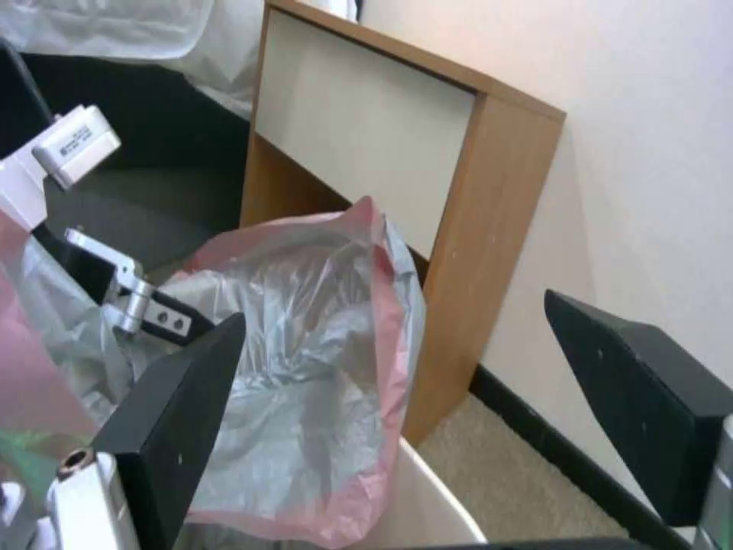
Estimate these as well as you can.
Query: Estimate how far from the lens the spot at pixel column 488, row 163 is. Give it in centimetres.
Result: 43.1
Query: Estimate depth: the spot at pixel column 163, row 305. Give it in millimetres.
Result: 238
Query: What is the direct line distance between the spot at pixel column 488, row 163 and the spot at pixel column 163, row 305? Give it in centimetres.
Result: 35.1
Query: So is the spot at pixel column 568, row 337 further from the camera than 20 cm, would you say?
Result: Nope.
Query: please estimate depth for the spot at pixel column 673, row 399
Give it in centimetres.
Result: 7.2
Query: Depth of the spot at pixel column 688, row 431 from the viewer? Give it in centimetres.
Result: 6.9
